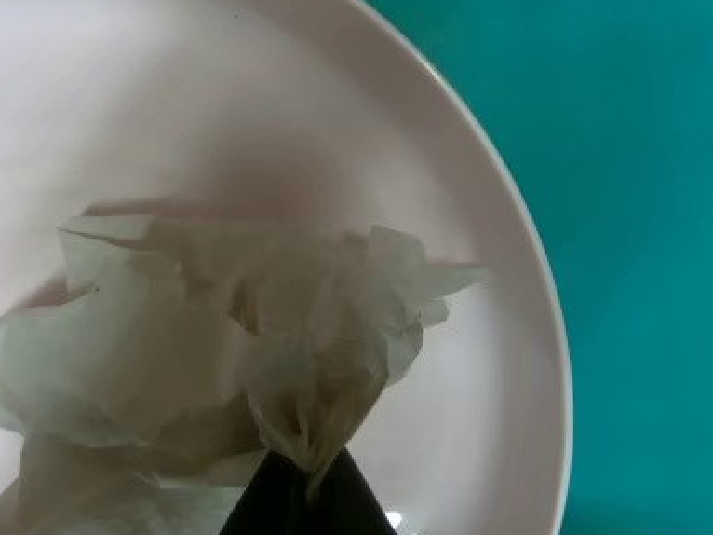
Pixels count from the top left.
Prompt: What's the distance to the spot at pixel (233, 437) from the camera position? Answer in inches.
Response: 4.2 inches, roughly.

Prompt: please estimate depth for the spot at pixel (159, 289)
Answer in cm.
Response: 10.9 centimetres from the camera.

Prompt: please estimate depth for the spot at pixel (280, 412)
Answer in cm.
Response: 10.5 centimetres or so.

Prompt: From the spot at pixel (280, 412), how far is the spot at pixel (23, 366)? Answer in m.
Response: It's about 0.048 metres.

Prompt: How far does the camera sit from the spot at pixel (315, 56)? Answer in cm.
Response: Approximately 10.5 centimetres.

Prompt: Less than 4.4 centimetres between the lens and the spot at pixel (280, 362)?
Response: No.

